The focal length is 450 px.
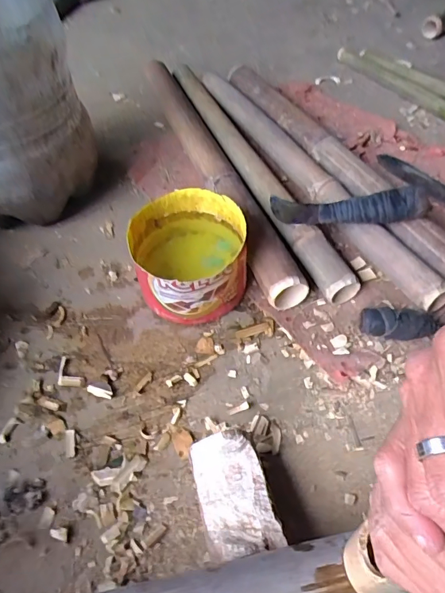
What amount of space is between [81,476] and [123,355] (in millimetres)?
148

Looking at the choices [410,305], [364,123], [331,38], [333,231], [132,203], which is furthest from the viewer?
[331,38]

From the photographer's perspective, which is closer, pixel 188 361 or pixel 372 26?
pixel 188 361

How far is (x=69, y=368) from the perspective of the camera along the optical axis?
0.546 meters

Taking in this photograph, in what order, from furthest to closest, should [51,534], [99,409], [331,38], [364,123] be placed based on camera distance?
[331,38], [364,123], [99,409], [51,534]

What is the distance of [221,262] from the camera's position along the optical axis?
1.970 ft

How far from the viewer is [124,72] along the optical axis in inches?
43.27

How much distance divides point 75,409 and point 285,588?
300mm

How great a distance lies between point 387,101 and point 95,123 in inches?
22.95

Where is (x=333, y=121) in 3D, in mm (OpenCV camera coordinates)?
(210, -329, 844)

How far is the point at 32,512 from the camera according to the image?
1.449ft

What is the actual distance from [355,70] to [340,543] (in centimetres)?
92.5

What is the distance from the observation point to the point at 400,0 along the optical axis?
1100mm

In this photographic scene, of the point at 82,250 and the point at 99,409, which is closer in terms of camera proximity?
the point at 99,409

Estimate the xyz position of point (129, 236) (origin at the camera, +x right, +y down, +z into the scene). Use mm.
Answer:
(-116, -75, 558)

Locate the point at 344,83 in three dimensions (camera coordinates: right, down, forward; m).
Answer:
(0.253, -0.443, 0.932)

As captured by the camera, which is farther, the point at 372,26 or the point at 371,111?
the point at 372,26

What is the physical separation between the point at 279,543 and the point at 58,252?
1.639 feet

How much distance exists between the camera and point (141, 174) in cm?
77.4

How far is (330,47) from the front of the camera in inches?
41.63

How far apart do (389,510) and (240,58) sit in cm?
116.5

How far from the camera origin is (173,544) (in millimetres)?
423

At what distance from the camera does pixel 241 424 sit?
0.496m
